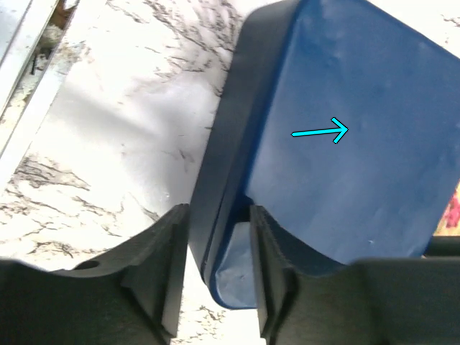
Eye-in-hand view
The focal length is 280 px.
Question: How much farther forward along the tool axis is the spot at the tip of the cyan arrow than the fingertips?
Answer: 42 mm

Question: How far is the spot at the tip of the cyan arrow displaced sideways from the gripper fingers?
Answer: right: 72 mm

